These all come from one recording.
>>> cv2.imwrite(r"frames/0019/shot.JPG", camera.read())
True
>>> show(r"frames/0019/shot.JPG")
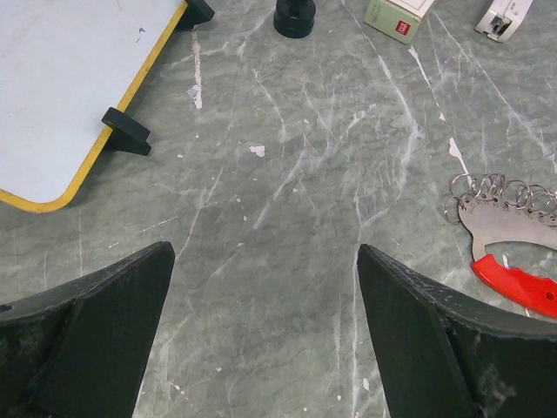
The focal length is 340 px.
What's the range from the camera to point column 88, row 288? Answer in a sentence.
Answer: From the lens, point column 88, row 288 is about 9 centimeters away.
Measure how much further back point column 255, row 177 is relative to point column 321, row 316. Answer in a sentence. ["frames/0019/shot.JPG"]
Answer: The range offset of point column 255, row 177 beyond point column 321, row 316 is 4 centimeters.
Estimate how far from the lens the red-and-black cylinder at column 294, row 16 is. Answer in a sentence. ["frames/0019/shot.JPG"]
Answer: The red-and-black cylinder at column 294, row 16 is at a depth of 32 centimeters.
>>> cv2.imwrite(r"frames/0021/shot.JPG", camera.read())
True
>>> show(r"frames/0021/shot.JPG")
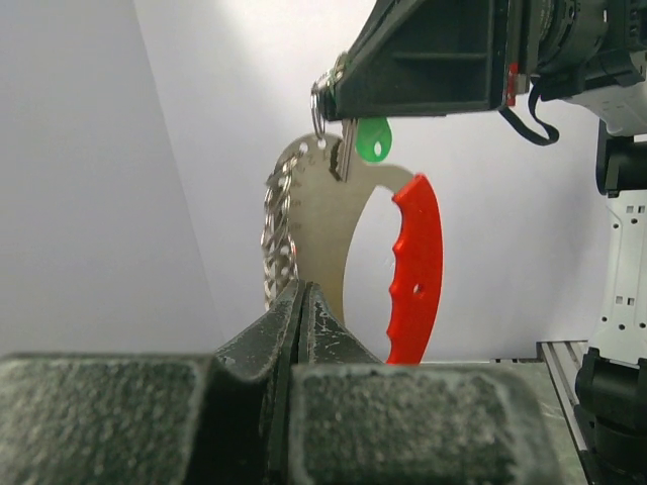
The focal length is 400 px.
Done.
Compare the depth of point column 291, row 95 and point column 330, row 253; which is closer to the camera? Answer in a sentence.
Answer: Looking at point column 291, row 95 and point column 330, row 253, the camera sits closer to point column 330, row 253.
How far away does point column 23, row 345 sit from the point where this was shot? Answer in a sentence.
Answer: The camera is separated from point column 23, row 345 by 58 centimeters.
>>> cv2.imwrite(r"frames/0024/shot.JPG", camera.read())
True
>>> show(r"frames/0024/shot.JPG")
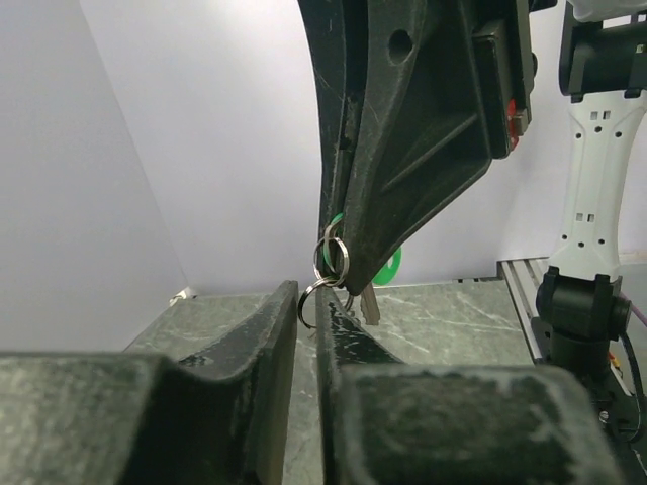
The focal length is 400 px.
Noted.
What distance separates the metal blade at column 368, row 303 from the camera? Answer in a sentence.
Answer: From where the picture was taken, the metal blade at column 368, row 303 is about 16 centimeters away.
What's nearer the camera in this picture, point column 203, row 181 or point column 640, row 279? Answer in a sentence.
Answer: Measured from the camera, the closer of point column 203, row 181 and point column 640, row 279 is point column 640, row 279.
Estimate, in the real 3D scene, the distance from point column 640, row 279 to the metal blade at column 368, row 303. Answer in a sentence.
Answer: The straight-line distance between point column 640, row 279 and the metal blade at column 368, row 303 is 70 centimeters.
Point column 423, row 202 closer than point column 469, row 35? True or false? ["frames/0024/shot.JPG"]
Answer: false
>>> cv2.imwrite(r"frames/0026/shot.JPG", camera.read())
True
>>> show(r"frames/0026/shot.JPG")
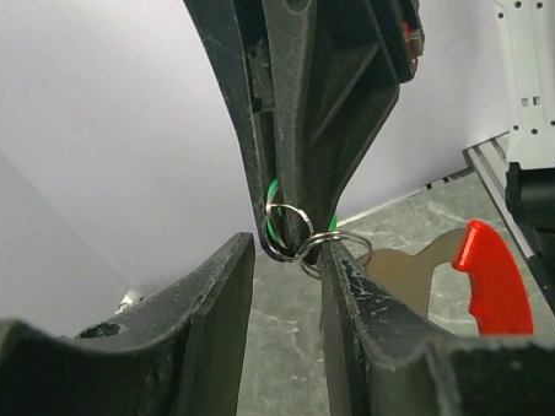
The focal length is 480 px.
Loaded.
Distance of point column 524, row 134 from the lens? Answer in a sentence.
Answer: From the viewpoint of this photo, point column 524, row 134 is 45 centimeters away.
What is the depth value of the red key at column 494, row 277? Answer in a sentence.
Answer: The distance from the camera to the red key at column 494, row 277 is 19 centimeters.
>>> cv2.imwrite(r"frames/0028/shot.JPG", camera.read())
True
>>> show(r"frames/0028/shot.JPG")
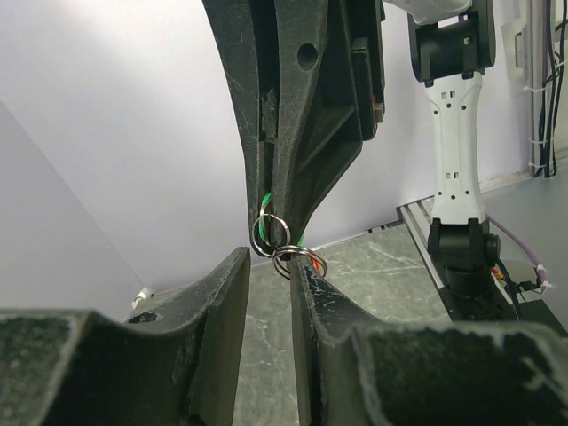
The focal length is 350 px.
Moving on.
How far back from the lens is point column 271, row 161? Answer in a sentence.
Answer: Relative to the camera, point column 271, row 161 sits at a depth of 14 centimeters.
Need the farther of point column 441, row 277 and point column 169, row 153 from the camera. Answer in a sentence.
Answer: Between point column 441, row 277 and point column 169, row 153, the more distant from the lens is point column 169, row 153.
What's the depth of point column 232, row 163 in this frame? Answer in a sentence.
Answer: The depth at point column 232, row 163 is 77 centimeters.
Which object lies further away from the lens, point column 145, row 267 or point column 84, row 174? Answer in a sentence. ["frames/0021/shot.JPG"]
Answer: Comparing point column 84, row 174 and point column 145, row 267, the more distant object is point column 145, row 267.
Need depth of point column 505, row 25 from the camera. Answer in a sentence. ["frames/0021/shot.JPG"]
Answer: In camera coordinates, point column 505, row 25 has a depth of 18 centimeters.
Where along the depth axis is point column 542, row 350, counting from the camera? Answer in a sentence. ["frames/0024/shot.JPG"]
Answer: Point column 542, row 350 is at a depth of 54 centimeters.
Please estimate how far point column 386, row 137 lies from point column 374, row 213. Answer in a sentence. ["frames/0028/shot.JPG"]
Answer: Point column 374, row 213 lies at a distance from point column 386, row 137 of about 19 centimeters.
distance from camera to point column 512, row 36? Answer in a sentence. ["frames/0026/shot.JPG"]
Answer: Point column 512, row 36 sits 43 centimeters from the camera.
